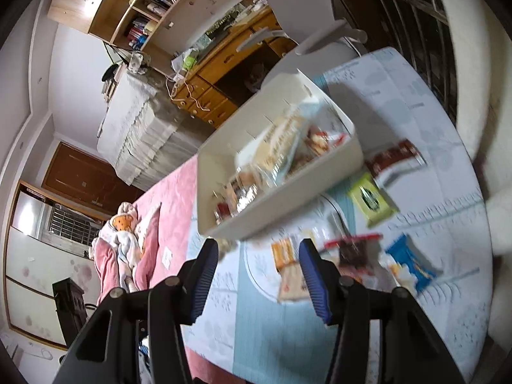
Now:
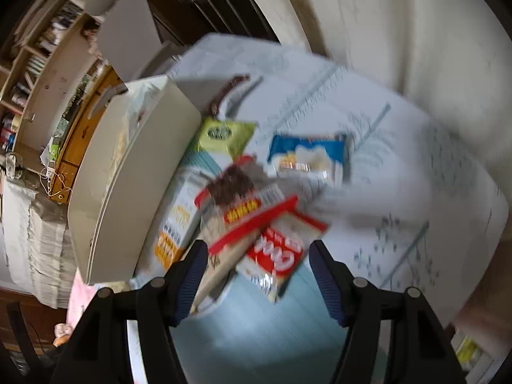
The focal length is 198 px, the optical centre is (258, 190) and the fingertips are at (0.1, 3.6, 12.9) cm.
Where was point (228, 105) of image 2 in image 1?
[388, 177]
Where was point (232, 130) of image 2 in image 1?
[380, 207]
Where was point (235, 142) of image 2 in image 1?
[376, 217]
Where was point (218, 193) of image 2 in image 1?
[344, 254]
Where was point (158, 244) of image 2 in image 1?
[280, 244]
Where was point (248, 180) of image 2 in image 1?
[365, 262]
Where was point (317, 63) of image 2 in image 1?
[470, 185]
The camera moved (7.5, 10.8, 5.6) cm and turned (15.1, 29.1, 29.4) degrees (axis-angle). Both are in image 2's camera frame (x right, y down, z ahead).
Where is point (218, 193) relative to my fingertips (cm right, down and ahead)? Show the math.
Match in image 1: (344, 254)
Lens distortion: noticeable, but triangulation still works here
Corrected for the turn = (344, 254) rotated by (-15.1, -29.1, -29.4) degrees = (278, 278)
Disparity in y = 278 - 193 = 85 px
Pixels from centre = 278 - 190 = 88 px
Depth = (focal length * move down - pixels from centre * move ahead) / disparity = (198 * 10.8 - 88 * 5.6) / 85 = (2138.4 - 492.8) / 85 = 1645.6 / 85 = 19.4 cm
Right of the camera = (x - centre x) * depth / focal length = (218 - 258) * 19.4 / 198 = -3.9 cm
Down from the camera = (y - centre y) * depth / focal length = (193 - 190) * 19.4 / 198 = 0.3 cm
From the fingertips = (right, down, depth) - fingertips = (-3.9, 0.3, 19.4) - (0.1, 3.6, 12.9) = (-4.0, -3.3, 6.5) cm
Between the fingers? no
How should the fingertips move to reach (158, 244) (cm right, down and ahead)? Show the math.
Match in image 1: (280, 244)
Lens distortion: too large to triangulate
Estimated depth ≈ 22.7 cm
Right of the camera ≈ -12.9 cm
Down from the camera ≈ 7.0 cm
From the fingertips = (right, down, depth) - fingertips = (-12.9, 7.0, 22.7) - (0.1, 3.6, 12.9) = (-13.0, 3.4, 9.8) cm
Between the fingers? no
